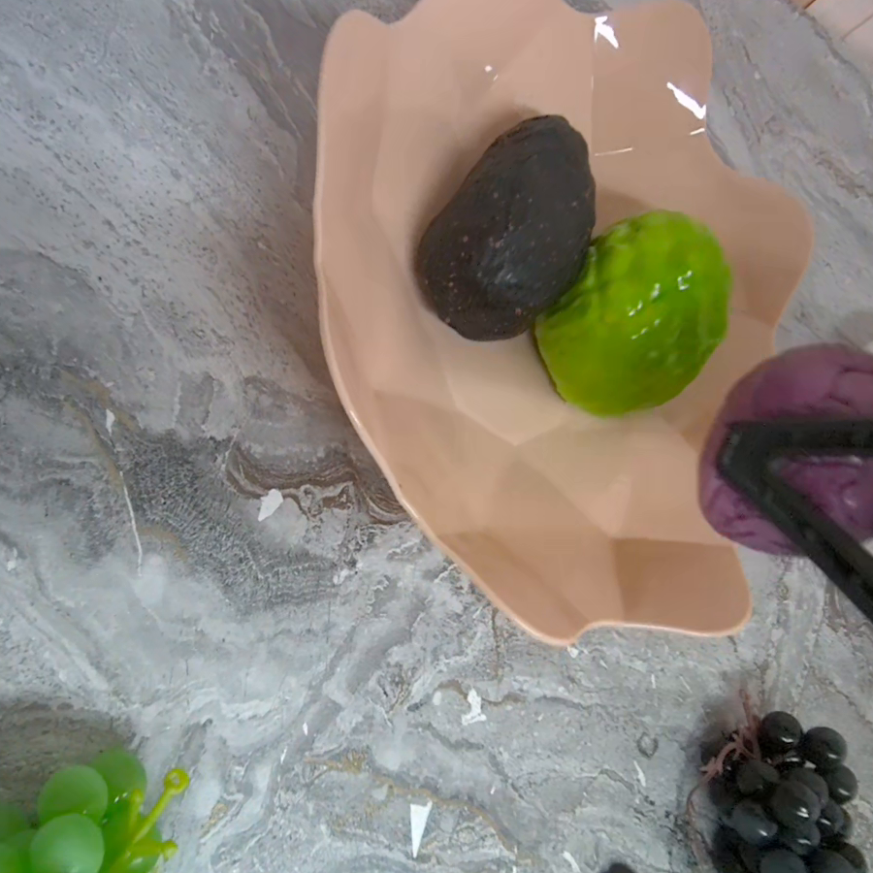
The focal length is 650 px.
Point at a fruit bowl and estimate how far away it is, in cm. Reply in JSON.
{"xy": [548, 495], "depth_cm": 28.4}
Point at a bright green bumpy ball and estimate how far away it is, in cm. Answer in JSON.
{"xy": [632, 333], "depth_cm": 25.2}
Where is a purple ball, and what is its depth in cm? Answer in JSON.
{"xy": [814, 381], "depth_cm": 18.7}
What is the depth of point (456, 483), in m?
0.250
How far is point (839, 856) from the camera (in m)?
0.289
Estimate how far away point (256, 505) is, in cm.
24.2
